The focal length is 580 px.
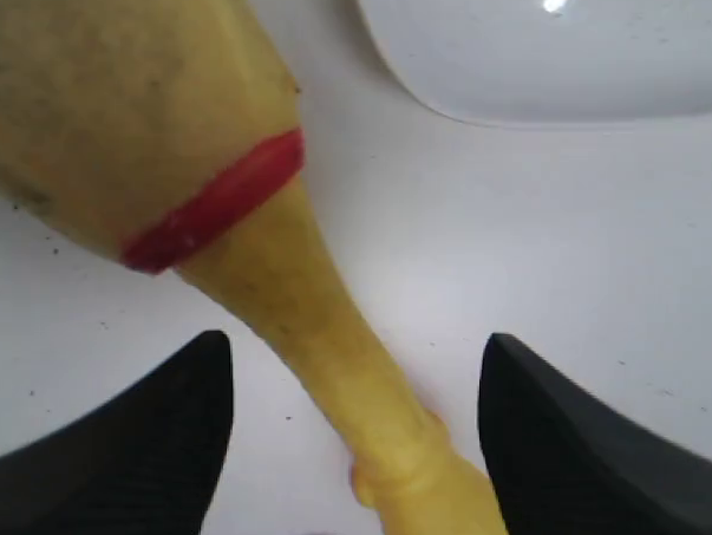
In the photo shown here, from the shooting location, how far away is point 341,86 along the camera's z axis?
0.572 feet

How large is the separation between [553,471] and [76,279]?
144 mm

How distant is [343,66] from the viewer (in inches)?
6.82

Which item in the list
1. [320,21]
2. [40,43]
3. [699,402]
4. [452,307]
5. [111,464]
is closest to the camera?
[111,464]

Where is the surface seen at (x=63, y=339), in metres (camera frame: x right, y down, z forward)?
(-0.088, 0.022, 0.177)

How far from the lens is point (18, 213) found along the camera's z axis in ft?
0.550

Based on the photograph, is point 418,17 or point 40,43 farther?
point 418,17

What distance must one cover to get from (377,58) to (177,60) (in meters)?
0.090

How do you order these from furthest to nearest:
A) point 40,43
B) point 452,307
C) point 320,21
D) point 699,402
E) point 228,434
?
point 699,402
point 452,307
point 320,21
point 228,434
point 40,43

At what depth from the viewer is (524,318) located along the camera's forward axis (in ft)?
0.657

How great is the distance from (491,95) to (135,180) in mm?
119

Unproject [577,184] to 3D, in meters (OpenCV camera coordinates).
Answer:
(0.073, -0.027, 0.193)

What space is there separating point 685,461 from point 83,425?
0.077 meters

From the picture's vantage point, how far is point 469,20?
175 mm

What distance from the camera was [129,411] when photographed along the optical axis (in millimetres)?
83

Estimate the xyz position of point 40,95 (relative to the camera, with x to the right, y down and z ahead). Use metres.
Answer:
(-0.051, -0.028, 0.094)

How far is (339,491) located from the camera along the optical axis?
20.3cm

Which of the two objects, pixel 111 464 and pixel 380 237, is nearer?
pixel 111 464

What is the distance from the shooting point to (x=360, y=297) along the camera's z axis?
0.190m

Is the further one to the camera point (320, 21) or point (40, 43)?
point (320, 21)

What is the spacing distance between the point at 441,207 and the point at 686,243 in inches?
3.51

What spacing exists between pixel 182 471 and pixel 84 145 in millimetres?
56

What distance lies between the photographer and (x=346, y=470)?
7.94 inches
